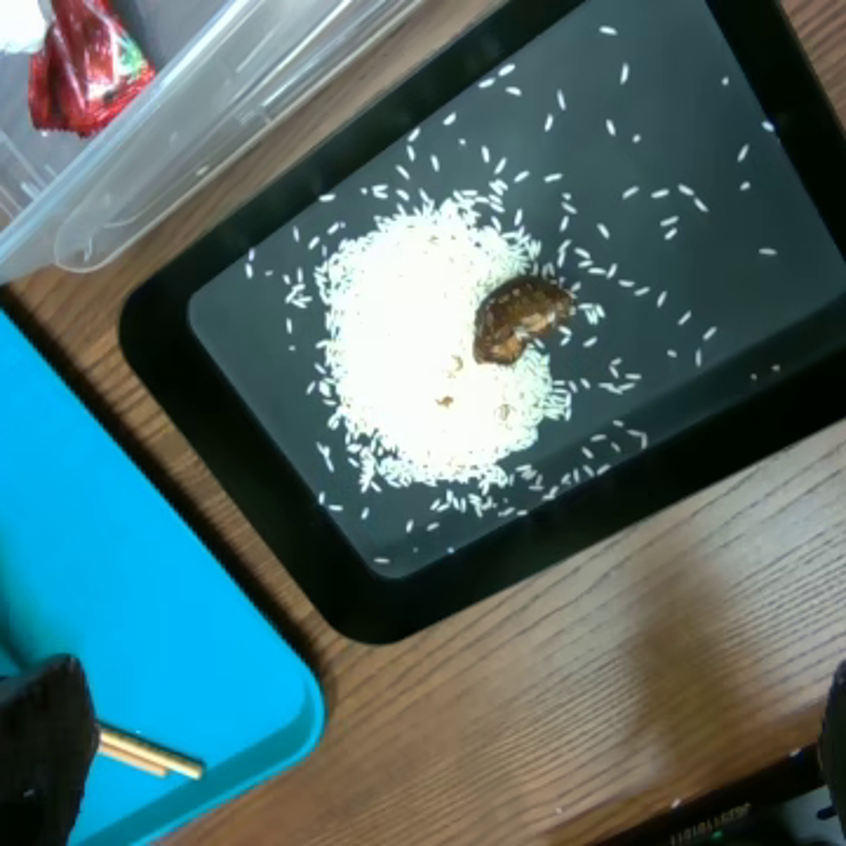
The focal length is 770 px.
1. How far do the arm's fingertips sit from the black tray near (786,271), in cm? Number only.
26.0
